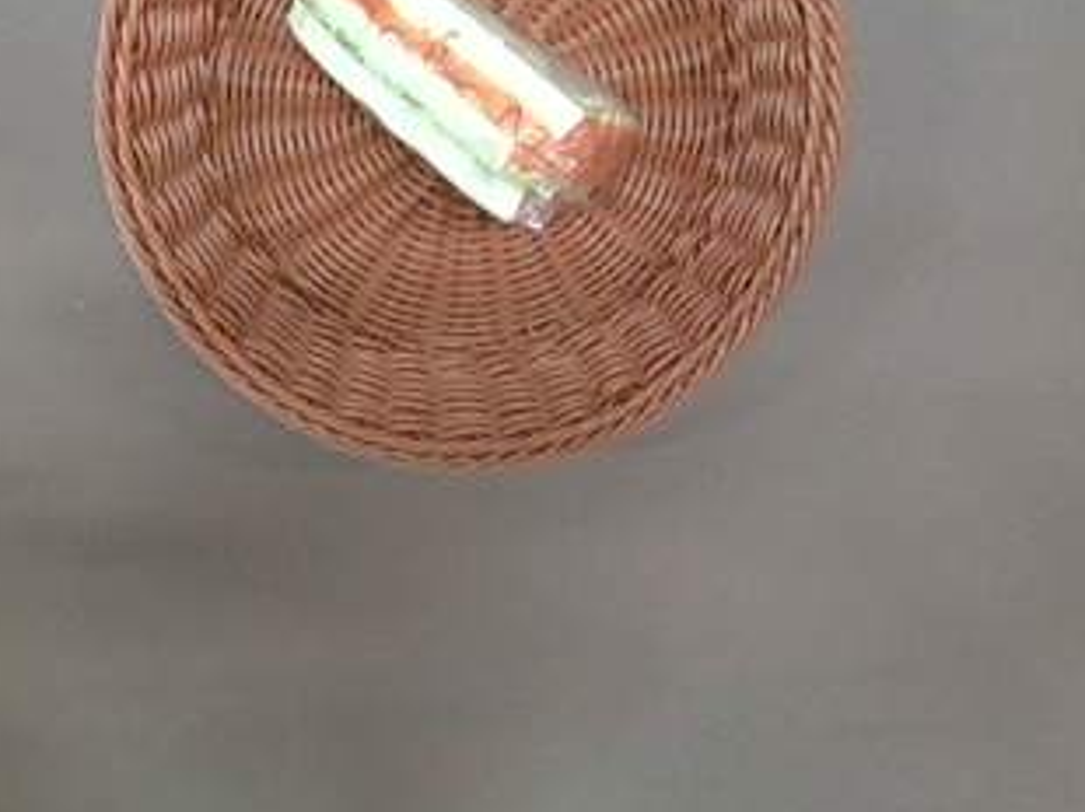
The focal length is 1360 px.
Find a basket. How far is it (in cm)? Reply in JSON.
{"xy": [246, 264], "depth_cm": 58.4}
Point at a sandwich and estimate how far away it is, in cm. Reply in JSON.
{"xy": [460, 75], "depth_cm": 47.6}
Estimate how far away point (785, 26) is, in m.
0.53
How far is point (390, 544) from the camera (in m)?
0.66
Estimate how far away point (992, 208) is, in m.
0.60
